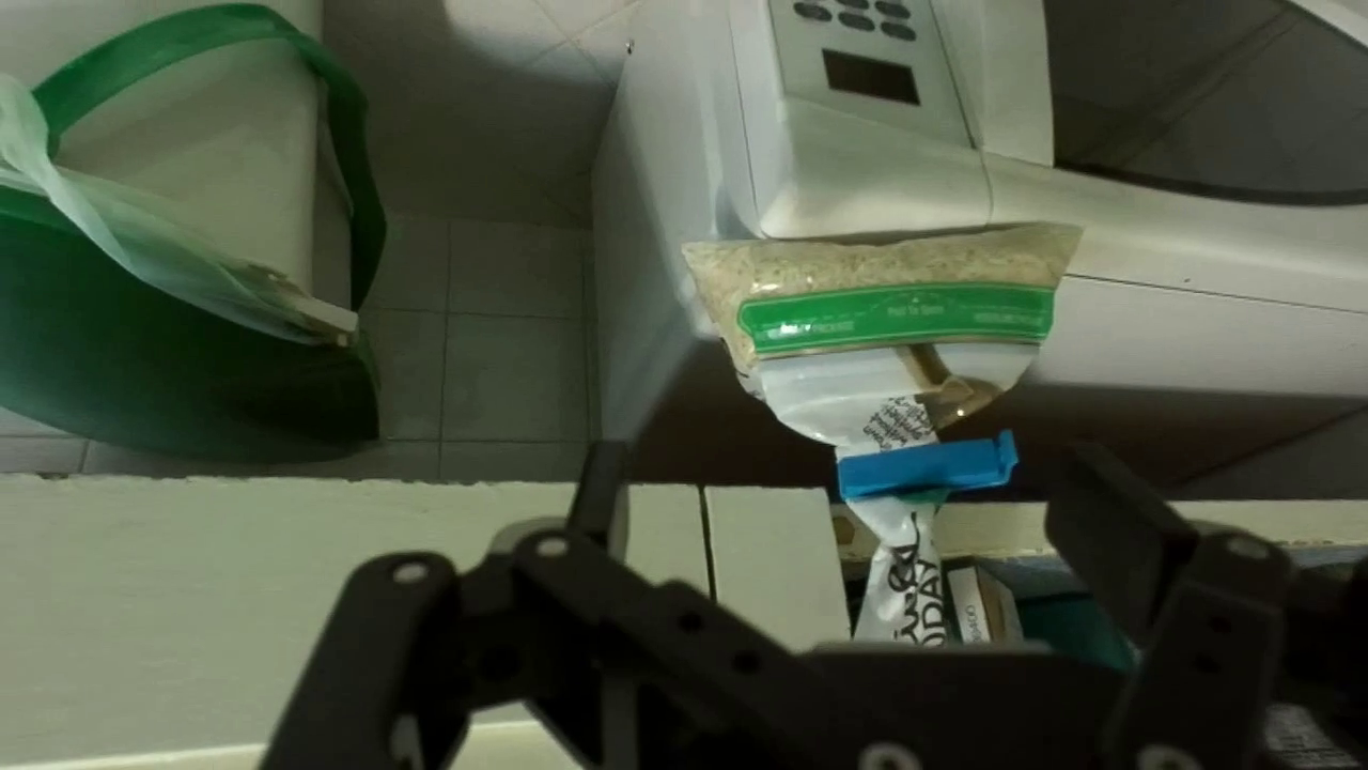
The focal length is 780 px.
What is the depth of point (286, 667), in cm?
20.9
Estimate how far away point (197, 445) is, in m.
0.466
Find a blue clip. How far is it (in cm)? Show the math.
Position in the image: (962, 466)
Endpoints: (840, 485), (1016, 456)
Size in pixels = sqrt((1016 - 840)**2 + (485 - 456)**2) = 178 px
True size ~ 5.7 cm
Depth = focal length * true size / size in pixels = 780 * 5.7 / 178 = 25.0 cm
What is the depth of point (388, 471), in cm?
55.1
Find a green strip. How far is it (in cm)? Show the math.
Position in the image: (914, 313)
Endpoints: (741, 325), (1051, 309)
Size in pixels = sqrt((1051 - 741)**2 + (325 - 309)**2) = 310 px
True size ~ 10.7 cm
Depth = focal length * true size / size in pixels = 780 * 10.7 / 310 = 26.9 cm
